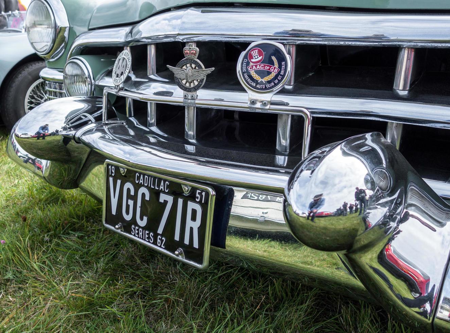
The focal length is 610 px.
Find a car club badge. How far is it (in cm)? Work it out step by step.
Pixel: (263, 71)
Endpoints: (255, 106), (270, 41)
Size in pixels = sqrt((270 - 255)^2 + (106 - 41)^2) = 67 px
Real size ≈ 13.2 cm
Distance from the camera = focal length * real size / size in pixels = 610 * 13.2 / 67 = 120.2 cm
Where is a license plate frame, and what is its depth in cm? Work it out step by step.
Pixel: (176, 181)
Endpoints: (104, 177), (210, 239)
Size in pixels = sqrt((210 - 104)^2 + (239 - 177)^2) = 123 px
Real size ≈ 25.1 cm
Distance from the camera = focal length * real size / size in pixels = 610 * 25.1 / 123 = 124.5 cm
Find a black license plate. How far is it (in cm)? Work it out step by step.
Pixel: (159, 213)
Endpoints: (105, 182), (210, 240)
Size in pixels = sqrt((210 - 105)^2 + (240 - 182)^2) = 120 px
Real size ≈ 25.4 cm
Distance from the camera = focal length * real size / size in pixels = 610 * 25.4 / 120 = 129.1 cm
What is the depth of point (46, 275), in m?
1.57
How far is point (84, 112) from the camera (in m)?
1.53
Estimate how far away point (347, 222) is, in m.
1.00
